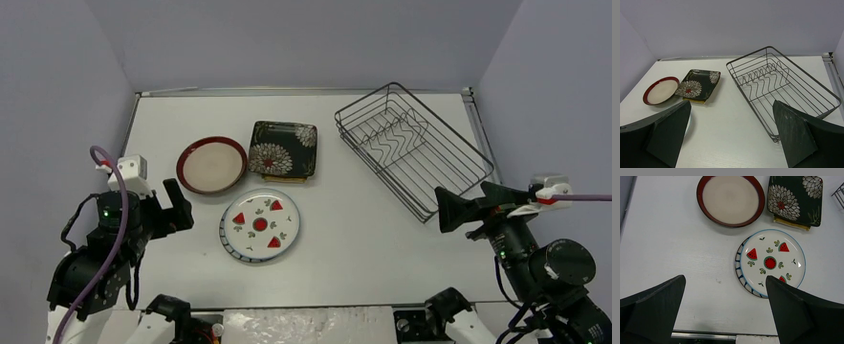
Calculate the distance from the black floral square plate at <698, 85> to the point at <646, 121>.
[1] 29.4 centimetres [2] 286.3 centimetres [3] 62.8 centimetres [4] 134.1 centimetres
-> [3]
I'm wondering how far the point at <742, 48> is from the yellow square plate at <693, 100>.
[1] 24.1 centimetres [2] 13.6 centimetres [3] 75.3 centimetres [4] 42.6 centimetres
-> [4]
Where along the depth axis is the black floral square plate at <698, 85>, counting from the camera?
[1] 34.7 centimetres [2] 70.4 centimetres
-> [2]
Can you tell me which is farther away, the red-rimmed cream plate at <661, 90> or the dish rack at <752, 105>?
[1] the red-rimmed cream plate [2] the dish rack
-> [1]
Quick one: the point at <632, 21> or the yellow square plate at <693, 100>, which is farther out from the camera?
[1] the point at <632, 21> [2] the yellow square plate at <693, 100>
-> [1]
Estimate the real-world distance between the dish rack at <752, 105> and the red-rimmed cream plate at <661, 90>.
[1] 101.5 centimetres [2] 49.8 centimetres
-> [2]
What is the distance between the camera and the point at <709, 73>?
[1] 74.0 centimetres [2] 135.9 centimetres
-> [1]
